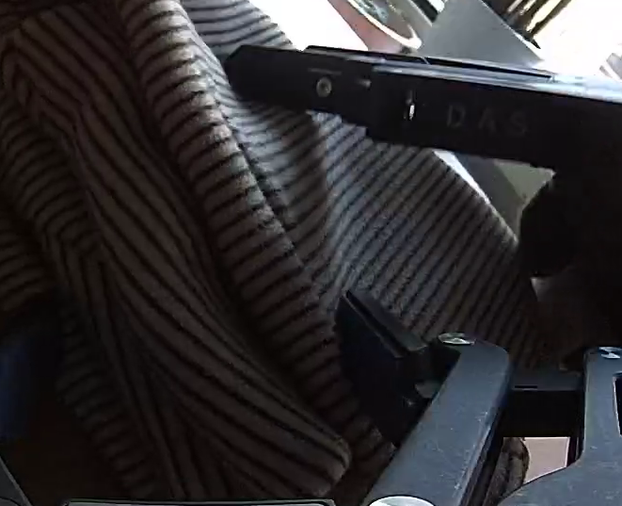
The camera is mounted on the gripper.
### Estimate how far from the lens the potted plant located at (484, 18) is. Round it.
172 centimetres.

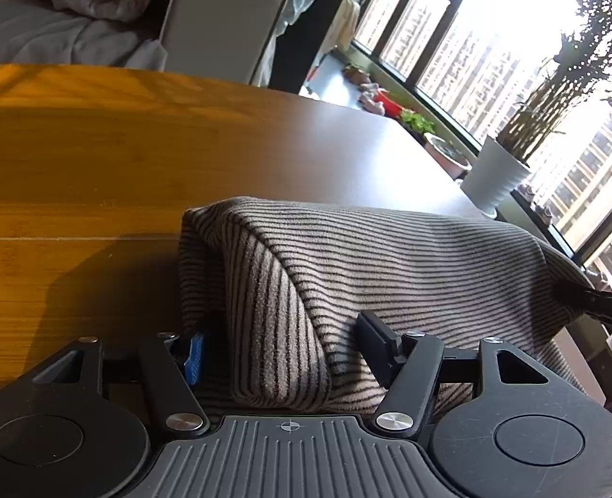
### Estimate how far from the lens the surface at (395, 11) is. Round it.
283 centimetres.

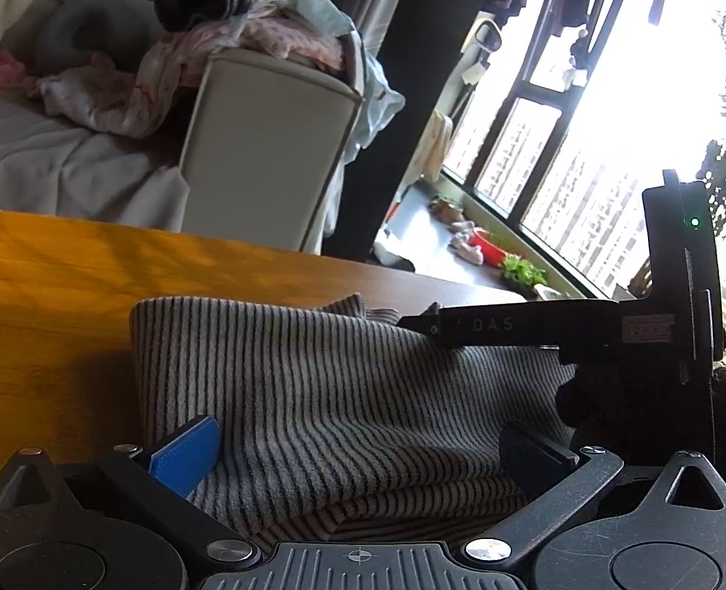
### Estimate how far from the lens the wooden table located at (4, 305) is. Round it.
17 centimetres.

